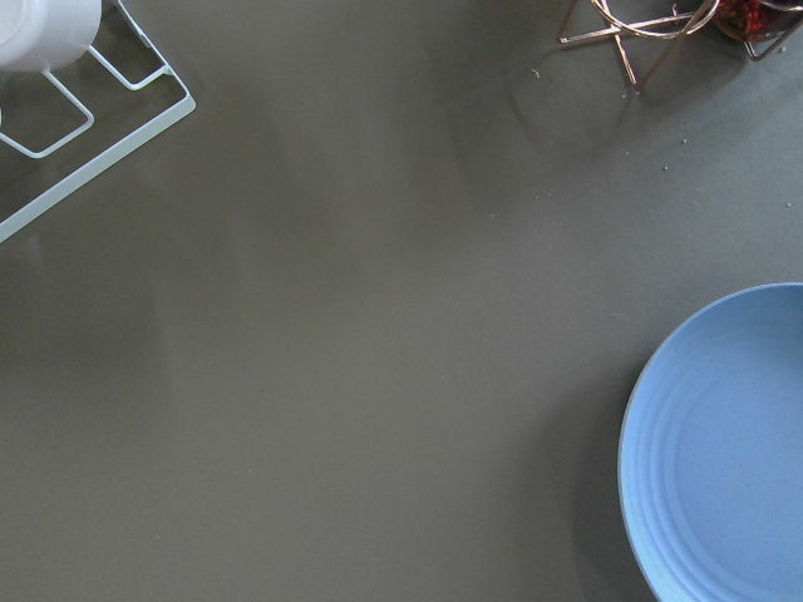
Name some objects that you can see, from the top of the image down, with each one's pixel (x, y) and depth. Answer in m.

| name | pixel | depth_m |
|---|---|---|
| copper wire holder | [674, 28] | 0.402 |
| white cup | [34, 34] | 0.234 |
| white metal rack | [109, 154] | 0.360 |
| blue plate | [710, 459] | 0.350 |

